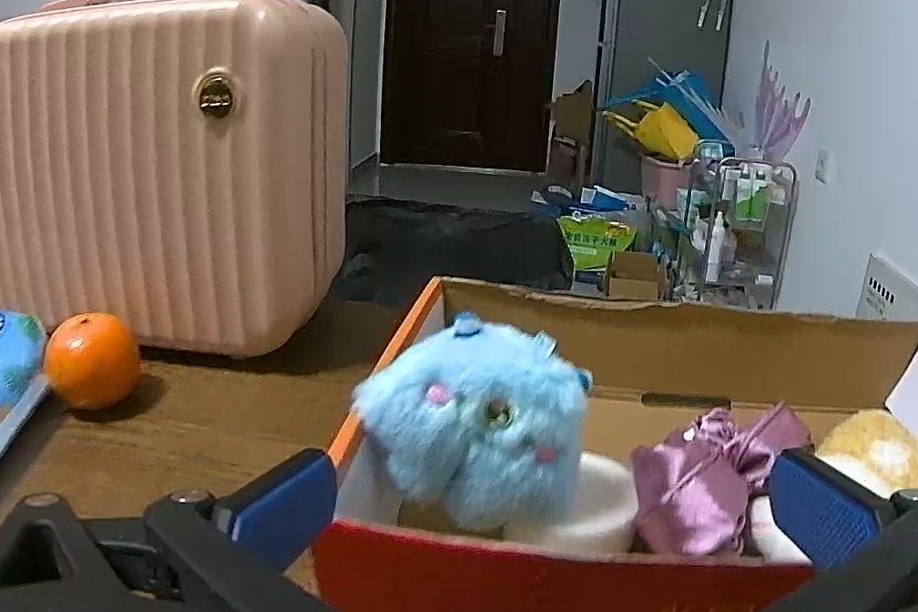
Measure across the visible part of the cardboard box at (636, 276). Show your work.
Physical size ≈ 19.5 cm
Edge pixels: (606, 276), (665, 276)
Size in the image = 665 − 606 = 59 px
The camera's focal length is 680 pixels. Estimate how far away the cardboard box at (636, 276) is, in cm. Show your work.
Distance from the camera = focal length × physical size ÷ size in the image = 680 × 19.5 ÷ 59 = 224.7 cm
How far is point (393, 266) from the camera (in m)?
1.250
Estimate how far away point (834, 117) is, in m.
1.693
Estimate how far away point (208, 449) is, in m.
0.332
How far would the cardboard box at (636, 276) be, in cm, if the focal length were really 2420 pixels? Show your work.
Distance from the camera = focal length × physical size ÷ size in the image = 2420 × 19.5 ÷ 59 = 799.8 cm
